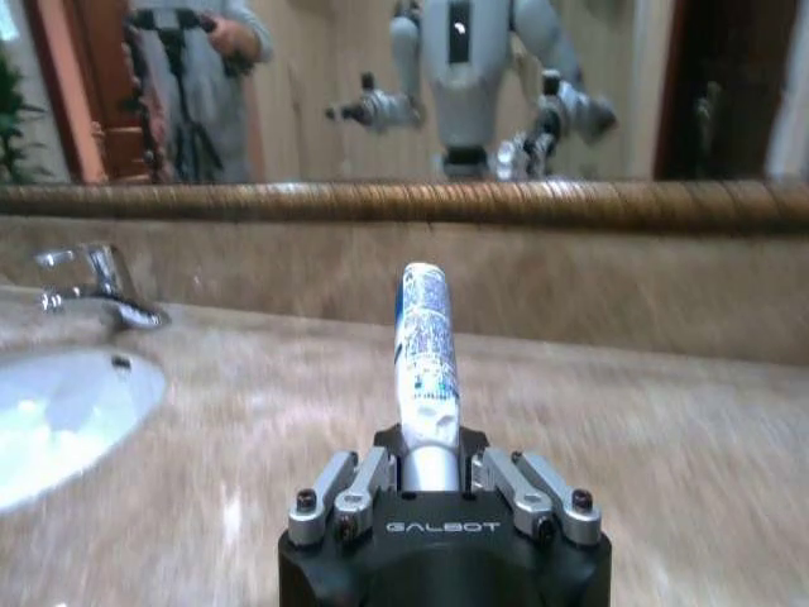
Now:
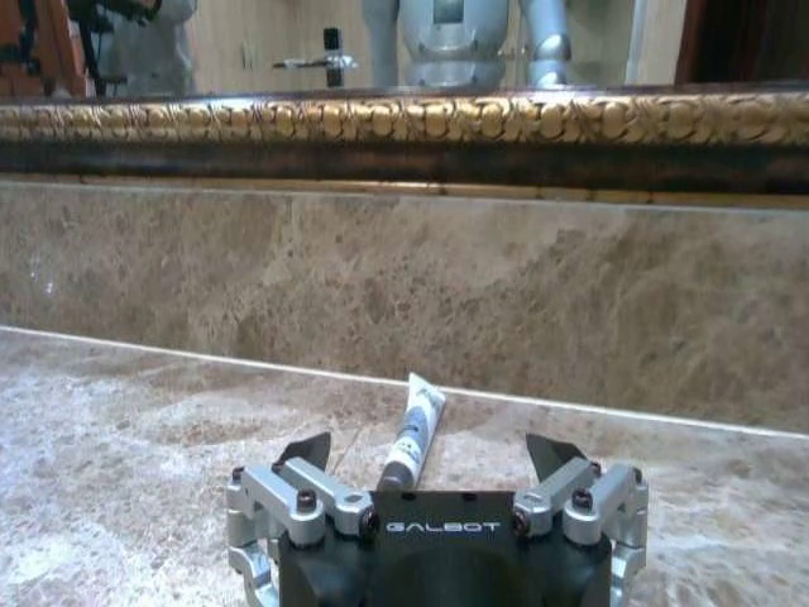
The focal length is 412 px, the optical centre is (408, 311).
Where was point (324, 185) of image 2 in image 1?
[370, 227]
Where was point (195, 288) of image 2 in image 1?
[298, 284]
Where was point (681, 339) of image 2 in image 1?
[556, 305]
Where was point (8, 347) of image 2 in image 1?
[193, 318]
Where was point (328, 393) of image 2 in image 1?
[373, 338]
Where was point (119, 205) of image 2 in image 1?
[256, 238]
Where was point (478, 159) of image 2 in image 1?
[448, 215]
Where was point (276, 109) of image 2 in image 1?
[345, 190]
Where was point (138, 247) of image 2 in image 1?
[266, 260]
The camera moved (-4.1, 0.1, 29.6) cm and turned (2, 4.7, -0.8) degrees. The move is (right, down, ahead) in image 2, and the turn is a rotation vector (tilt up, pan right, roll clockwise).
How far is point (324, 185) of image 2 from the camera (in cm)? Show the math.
Same point in image 1: (370, 227)
Lens distortion: small, but non-square pixels can throw off triangulation
Depth: about 33.8 cm
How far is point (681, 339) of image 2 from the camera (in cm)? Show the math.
Same point in image 1: (556, 305)
Lens distortion: small
Without the rotation = (556, 305) rotated by (-2, -4.7, 0.8) degrees = (519, 321)
Parallax in x = 519 - 681 = -162 px
Pixels from centre = 519 - 408 = 111 px
Depth = (focal length * move right - pixels from centre * move ahead) / parallax = (412 * (-4.1) - 111 * 29.6) / (-162) = (-1689.2 - 3285.6) / (-162) = -4974.8 / (-162) = 30.7 cm
